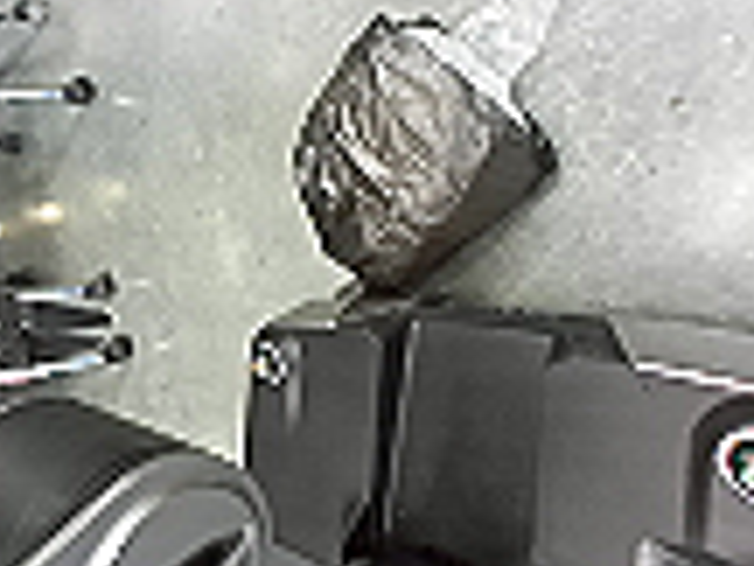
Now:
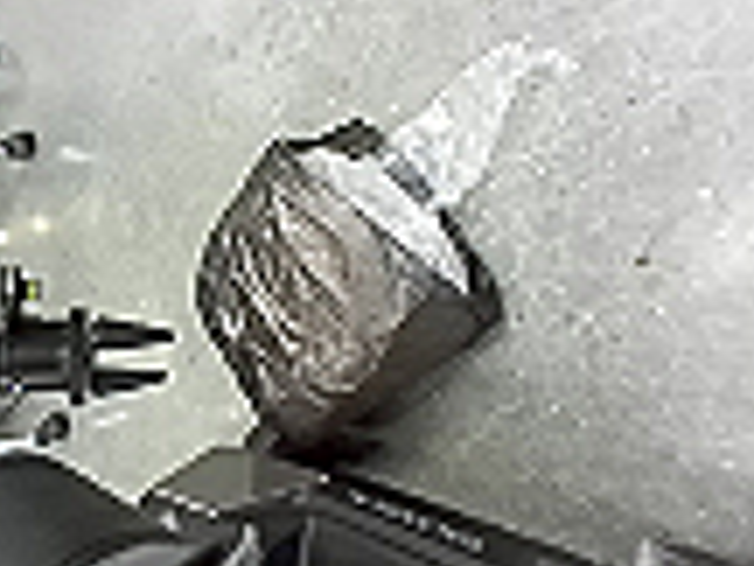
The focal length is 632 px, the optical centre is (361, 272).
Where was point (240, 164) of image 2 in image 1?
[314, 73]
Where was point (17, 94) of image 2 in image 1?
[69, 47]
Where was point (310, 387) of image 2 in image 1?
[405, 224]
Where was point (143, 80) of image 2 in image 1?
[208, 14]
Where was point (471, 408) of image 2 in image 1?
[530, 253]
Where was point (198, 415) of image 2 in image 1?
[269, 309]
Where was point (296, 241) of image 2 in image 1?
[394, 97]
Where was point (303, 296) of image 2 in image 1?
[399, 146]
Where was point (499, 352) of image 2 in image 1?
[553, 201]
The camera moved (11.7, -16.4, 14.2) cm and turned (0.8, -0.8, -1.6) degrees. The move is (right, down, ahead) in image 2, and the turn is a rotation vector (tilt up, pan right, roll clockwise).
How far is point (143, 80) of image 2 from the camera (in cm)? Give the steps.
In image 1: (208, 14)
Lens distortion: small
With the camera's turn undone = (208, 14) rotated by (-0.8, 0.8, 1.6) degrees = (225, 21)
Shift in x = 225 − 143 = 82 px
Pixels from centre = 225 − 361 = -136 px
Depth = (focal length × move right − pixels from centre × move ahead) ÷ shift = (632 × 11.7 − (-136) × 14.2) ÷ 82 = (7394.4 − (-1931.2)) ÷ 82 = 9325.6 ÷ 82 = 113.7 cm
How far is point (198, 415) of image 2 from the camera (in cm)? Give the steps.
In image 1: (269, 309)
Lens distortion: small
With the camera's turn undone = (269, 309) rotated by (-0.8, 0.8, 1.6) degrees = (277, 315)
Shift in y = 315 − 415 = -100 px
Pixels from centre = 315 − 272 = 43 px
Depth = (focal length × move down − pixels from centre × move ahead) ÷ shift = (632 × (-16.4) − 43 × 14.2) ÷ (-100) = (-10364.8 − 610.6) ÷ (-100) = -10975.4 ÷ (-100) = 109.8 cm
